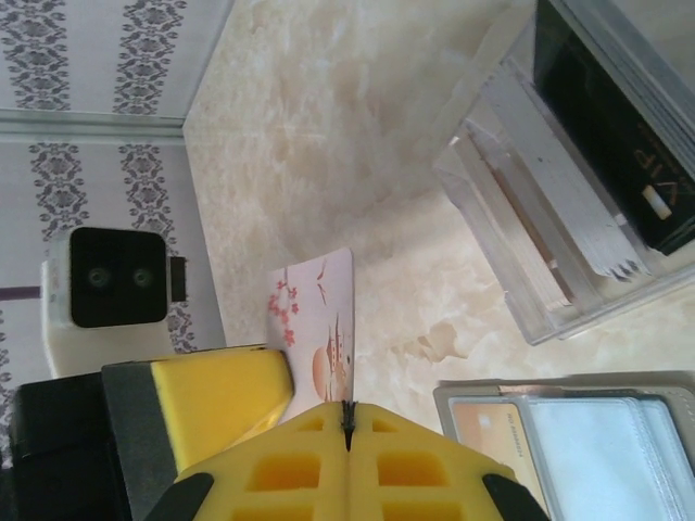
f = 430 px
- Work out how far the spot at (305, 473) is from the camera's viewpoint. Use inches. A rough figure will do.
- 3 inches.
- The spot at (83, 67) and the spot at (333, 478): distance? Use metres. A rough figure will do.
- 0.74 metres.
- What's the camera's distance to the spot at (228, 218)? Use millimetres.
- 631 millimetres.
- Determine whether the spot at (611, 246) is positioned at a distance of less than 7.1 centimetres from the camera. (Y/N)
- N.
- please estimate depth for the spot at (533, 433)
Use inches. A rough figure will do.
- 9 inches.
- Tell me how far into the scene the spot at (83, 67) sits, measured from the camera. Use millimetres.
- 608 millimetres.
